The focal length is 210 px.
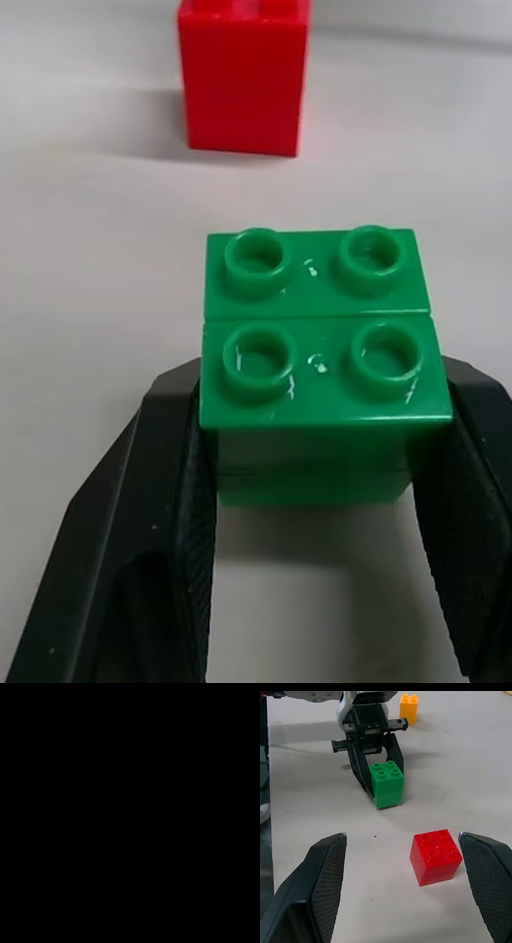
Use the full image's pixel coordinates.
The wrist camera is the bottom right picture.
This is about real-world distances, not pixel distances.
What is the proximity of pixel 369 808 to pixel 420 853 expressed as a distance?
0.299ft

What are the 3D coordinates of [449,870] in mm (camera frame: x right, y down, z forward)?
(51, 44, 170)

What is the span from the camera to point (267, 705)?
1.397 feet

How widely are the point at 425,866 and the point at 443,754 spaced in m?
0.212

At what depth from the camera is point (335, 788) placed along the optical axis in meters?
0.256

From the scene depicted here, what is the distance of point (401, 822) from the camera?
0.225 m

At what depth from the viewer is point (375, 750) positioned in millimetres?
273

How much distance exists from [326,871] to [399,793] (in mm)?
167

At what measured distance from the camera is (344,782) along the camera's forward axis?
0.264 metres

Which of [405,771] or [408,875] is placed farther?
[405,771]

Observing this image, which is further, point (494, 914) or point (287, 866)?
point (287, 866)

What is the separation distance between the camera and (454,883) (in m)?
0.182

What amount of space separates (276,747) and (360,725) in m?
0.169

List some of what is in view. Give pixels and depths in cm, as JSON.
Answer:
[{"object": "orange-yellow cube", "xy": [408, 707], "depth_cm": 35.5}, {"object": "red cube", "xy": [436, 856], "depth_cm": 16.1}]

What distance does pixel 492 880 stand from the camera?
2.90 inches

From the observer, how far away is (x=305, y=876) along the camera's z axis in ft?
0.212

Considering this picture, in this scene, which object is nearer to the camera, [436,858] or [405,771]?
[436,858]

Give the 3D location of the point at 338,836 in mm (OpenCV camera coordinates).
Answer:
(-21, 9, 93)
